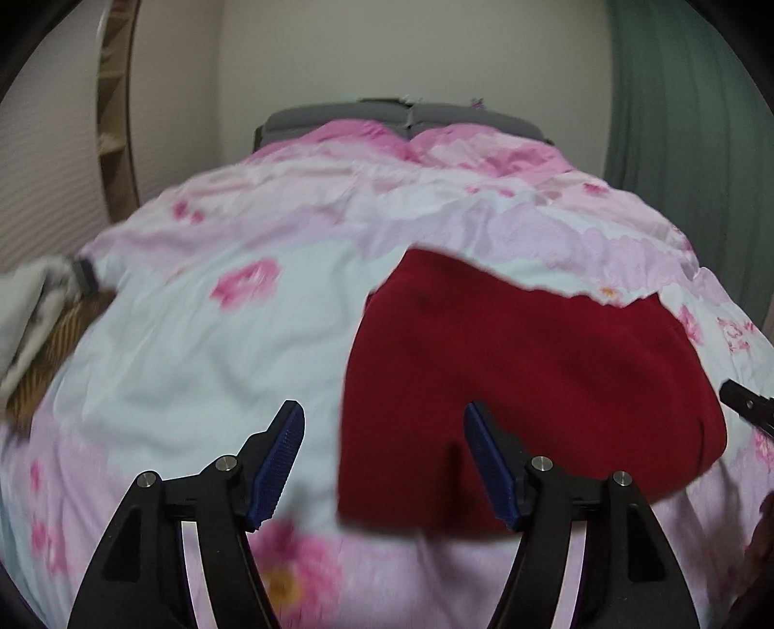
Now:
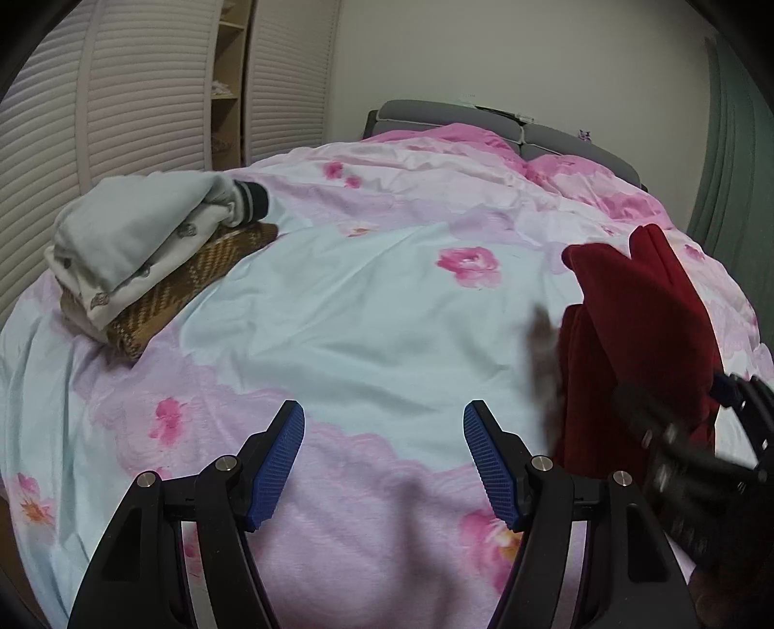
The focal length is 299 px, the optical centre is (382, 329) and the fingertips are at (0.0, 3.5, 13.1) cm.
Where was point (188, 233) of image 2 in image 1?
[38, 321]
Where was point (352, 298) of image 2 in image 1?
[147, 348]
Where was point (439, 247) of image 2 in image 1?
[222, 273]
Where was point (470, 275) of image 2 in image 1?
[239, 297]
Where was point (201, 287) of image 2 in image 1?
[59, 363]
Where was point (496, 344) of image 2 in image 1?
[256, 365]
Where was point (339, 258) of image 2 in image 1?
[150, 308]
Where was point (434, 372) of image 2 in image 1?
[194, 408]
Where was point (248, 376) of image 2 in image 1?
[84, 435]
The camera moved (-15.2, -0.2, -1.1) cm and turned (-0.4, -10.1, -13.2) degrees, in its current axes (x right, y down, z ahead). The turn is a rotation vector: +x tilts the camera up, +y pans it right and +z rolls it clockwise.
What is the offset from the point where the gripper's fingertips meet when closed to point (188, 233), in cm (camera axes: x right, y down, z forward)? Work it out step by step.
Same point in image 1: (38, 321)
Lens distortion: too large to triangulate
Depth ≈ 22.6 cm
Right of the camera ≈ -18.2 cm
Down from the camera ≈ -8.9 cm
From the fingertips = (right, down, depth) - fingertips = (-18.2, -8.9, 22.6) - (0.0, 3.5, 13.1) = (-18.2, -12.4, 9.5) cm
Would closing now pinch that exact spot? no
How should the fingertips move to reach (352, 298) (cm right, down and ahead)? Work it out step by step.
Same point in image 1: (147, 348)
Lens distortion: too large to triangulate
Depth ≈ 26.0 cm
Right of the camera = (x - centre x) * depth / focal length = (352 - 382) * 26.0 / 299 = -2.6 cm
Down from the camera = (y - centre y) * depth / focal length = (298 - 329) * 26.0 / 299 = -2.7 cm
From the fingertips = (right, down, depth) - fingertips = (-2.6, -2.7, 26.0) - (0.0, 3.5, 13.1) = (-2.6, -6.2, 12.9) cm
Would closing now pinch that exact spot? no
